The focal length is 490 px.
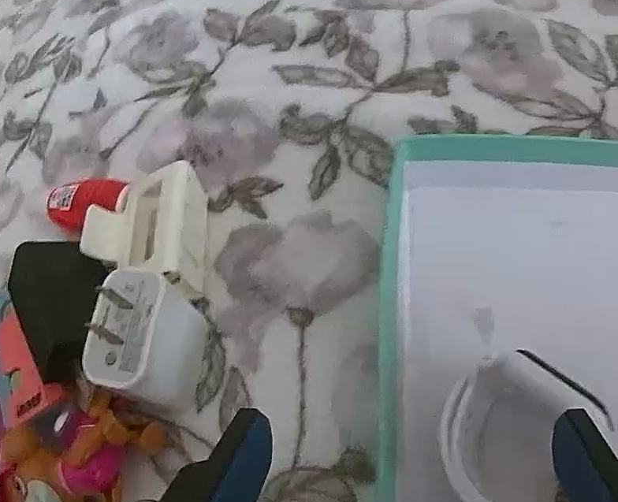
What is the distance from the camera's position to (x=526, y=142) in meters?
0.168

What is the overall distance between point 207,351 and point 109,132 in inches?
5.89

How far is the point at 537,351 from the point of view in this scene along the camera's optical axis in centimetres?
15.6

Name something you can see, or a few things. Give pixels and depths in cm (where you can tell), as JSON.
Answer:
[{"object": "orange toy", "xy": [65, 475], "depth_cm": 14.5}, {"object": "white smartwatch", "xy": [514, 404]}, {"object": "cream clip", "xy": [159, 223], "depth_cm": 18.5}, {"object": "teal-rimmed white box", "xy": [392, 349], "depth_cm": 14.7}, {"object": "white charger", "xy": [143, 341], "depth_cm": 15.0}, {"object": "black adapter", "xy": [49, 302], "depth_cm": 16.8}]

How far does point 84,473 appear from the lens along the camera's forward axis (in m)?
0.146

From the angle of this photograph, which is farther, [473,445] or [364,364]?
[364,364]

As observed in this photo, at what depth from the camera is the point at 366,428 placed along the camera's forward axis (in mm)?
160

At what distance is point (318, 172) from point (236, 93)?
6.6 centimetres

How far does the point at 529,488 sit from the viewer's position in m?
0.135

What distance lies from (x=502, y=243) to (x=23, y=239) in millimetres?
248

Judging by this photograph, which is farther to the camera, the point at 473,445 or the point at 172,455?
the point at 172,455

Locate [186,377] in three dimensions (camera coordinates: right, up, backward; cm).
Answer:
(-4.7, -4.6, -17.3)

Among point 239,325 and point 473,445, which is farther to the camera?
point 239,325

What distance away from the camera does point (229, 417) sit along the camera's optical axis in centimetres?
17.3

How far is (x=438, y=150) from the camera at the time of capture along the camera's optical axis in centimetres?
17.8

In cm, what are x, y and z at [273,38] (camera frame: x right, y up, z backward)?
(-2.6, 12.7, -27.1)

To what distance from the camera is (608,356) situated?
14.9 cm

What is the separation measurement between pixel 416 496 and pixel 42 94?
1.076 ft
